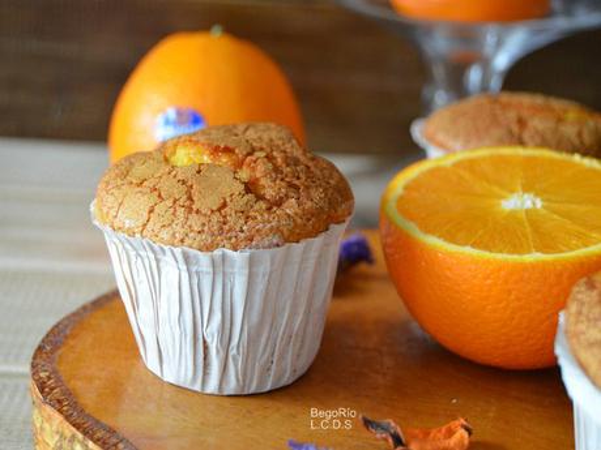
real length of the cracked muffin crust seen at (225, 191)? approximately 6.9 centimetres
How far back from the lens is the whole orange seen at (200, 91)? approximately 56.4 centimetres
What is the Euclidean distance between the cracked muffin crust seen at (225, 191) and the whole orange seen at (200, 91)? approximately 15.3 centimetres
